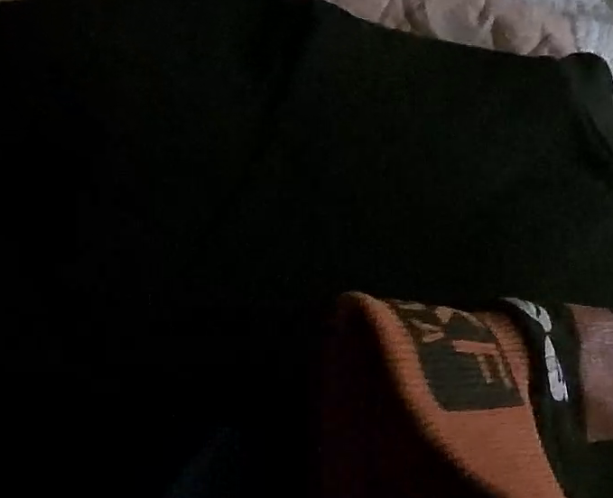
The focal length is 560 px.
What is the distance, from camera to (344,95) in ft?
0.495

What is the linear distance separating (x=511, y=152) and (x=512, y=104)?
22 mm

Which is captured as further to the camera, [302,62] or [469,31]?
[469,31]

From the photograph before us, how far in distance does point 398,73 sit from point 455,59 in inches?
1.14

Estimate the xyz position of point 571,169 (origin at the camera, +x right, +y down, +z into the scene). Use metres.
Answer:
(0.092, -0.029, 0.179)

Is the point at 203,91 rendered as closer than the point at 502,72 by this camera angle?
Yes

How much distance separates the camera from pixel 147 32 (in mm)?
133

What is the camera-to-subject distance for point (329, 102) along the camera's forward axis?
0.485ft

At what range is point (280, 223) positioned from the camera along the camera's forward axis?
12.7cm

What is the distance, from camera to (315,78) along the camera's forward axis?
0.149m

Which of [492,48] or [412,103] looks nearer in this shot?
[412,103]

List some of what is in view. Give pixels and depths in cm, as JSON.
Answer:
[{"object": "black garment", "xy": [152, 205], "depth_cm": 11.8}]

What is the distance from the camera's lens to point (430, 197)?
148 millimetres

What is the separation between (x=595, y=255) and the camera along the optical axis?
0.546 feet

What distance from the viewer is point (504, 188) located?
0.162m

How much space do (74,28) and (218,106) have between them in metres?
0.045

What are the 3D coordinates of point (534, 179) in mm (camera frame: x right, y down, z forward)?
(73, -23, 169)

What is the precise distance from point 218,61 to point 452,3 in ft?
0.366
